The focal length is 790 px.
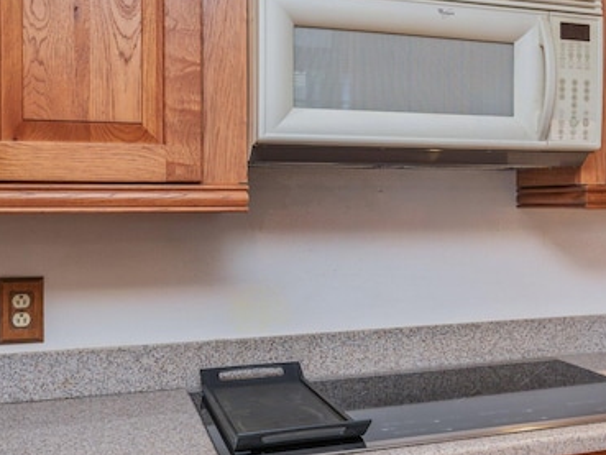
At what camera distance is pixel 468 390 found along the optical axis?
158cm

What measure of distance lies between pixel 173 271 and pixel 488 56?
76 centimetres

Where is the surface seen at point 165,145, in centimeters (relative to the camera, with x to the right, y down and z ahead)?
(-23, -14, 134)

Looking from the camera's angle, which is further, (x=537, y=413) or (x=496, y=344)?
(x=496, y=344)

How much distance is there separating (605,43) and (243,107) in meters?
0.76

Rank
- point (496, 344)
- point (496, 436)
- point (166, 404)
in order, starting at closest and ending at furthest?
point (496, 436) → point (166, 404) → point (496, 344)

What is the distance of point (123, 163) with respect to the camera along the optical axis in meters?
1.32

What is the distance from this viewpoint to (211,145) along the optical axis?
1368mm

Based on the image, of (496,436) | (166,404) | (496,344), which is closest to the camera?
(496,436)

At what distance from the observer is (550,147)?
58.2 inches

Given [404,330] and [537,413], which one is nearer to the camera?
[537,413]

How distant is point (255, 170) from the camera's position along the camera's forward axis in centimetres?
168

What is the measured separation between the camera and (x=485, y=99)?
4.77 ft

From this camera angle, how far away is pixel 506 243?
6.05 feet

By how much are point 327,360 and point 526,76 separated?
724 mm

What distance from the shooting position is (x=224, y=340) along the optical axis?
1659mm

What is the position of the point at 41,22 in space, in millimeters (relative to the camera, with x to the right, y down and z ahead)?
(-404, -320, 1282)

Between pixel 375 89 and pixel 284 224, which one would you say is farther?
pixel 284 224

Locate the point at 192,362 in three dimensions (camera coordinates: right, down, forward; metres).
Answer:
(-0.22, 0.27, 1.64)

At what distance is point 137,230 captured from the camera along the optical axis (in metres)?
1.63

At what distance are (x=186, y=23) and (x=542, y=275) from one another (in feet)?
3.40

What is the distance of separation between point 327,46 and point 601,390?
84cm

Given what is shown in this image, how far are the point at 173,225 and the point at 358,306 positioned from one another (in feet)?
1.44
